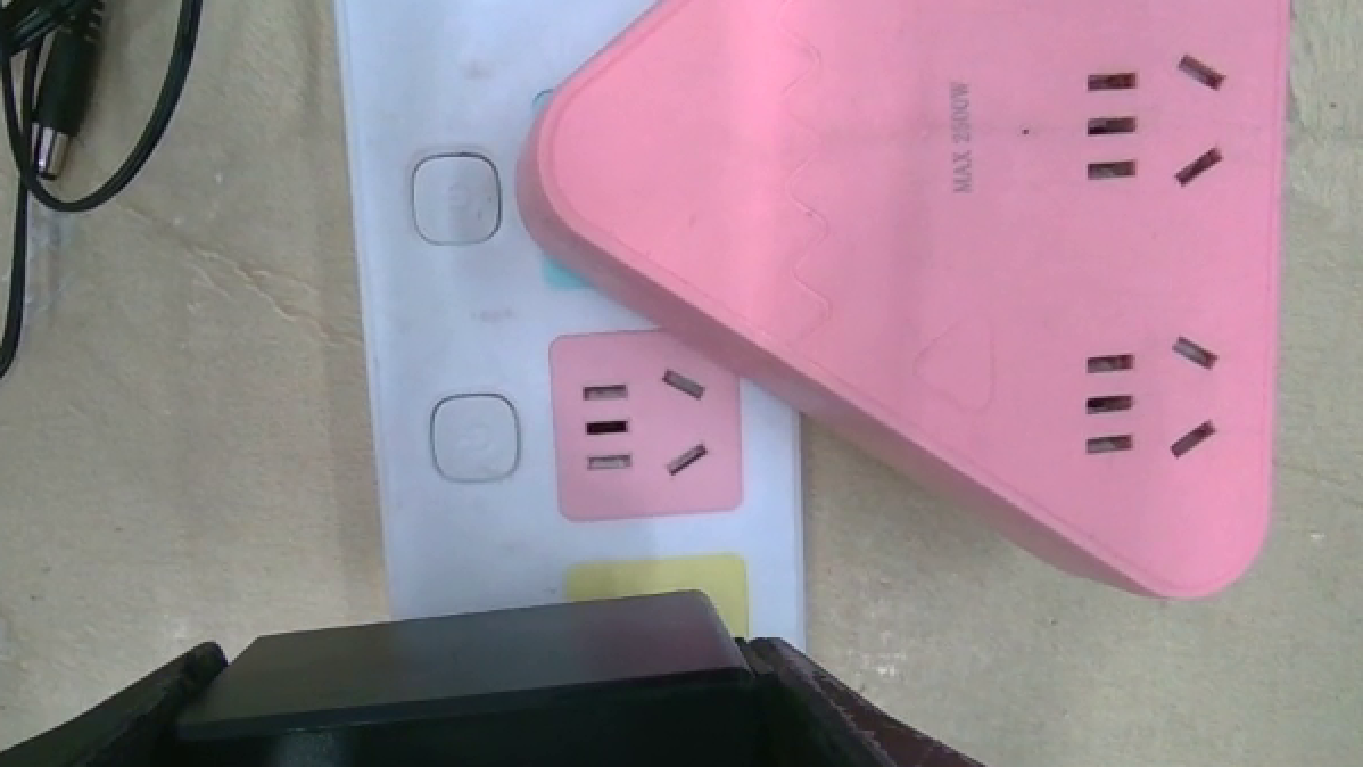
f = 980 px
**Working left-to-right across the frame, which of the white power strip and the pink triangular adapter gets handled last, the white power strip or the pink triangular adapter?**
The pink triangular adapter

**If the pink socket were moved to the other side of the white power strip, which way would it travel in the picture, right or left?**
Left

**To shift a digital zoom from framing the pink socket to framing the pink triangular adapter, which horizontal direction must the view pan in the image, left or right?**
Right

